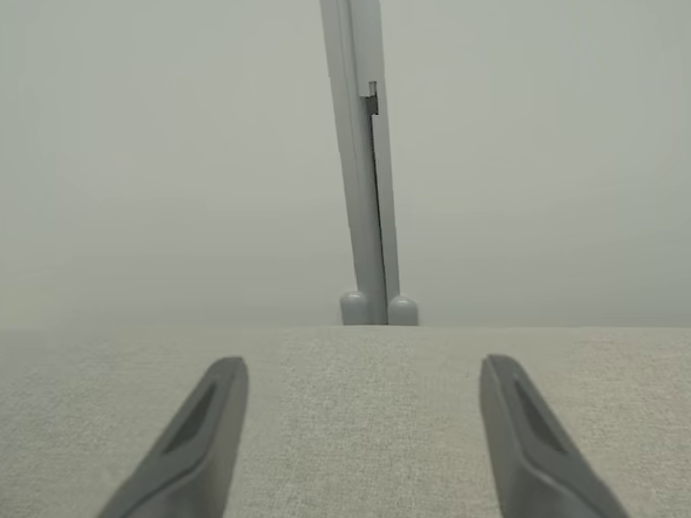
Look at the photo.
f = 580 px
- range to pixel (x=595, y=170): 0.623 m
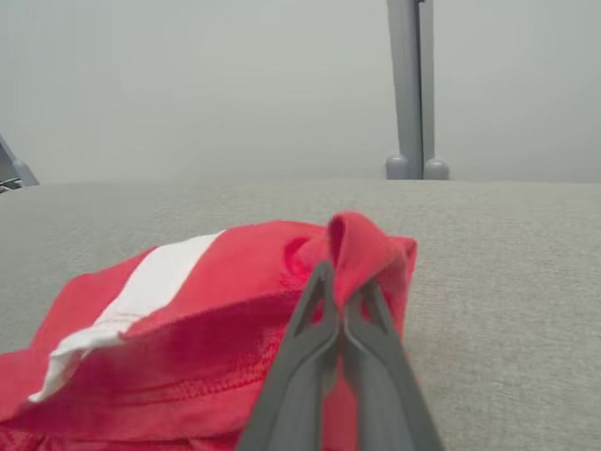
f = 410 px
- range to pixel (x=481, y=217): 0.306 m
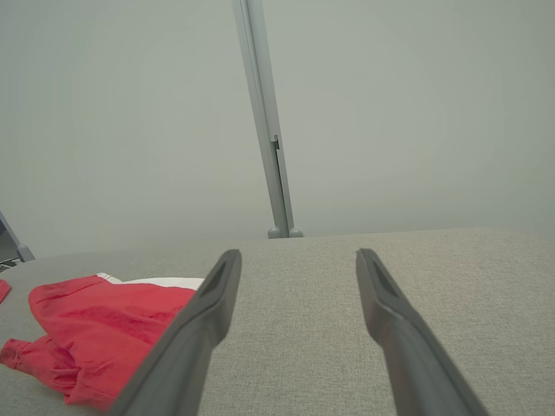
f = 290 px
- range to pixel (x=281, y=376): 0.247 m
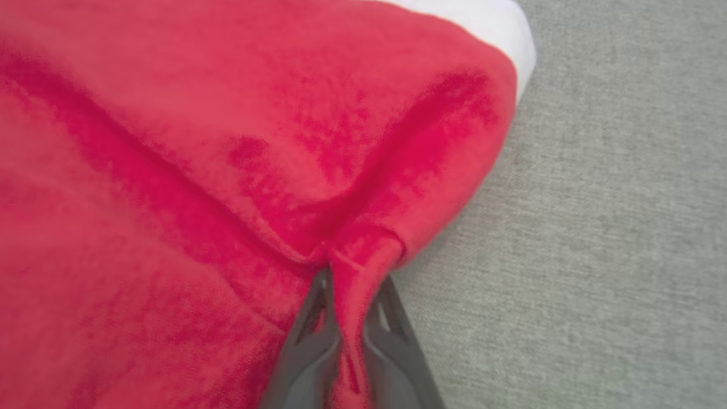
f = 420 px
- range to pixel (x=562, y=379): 0.101 m
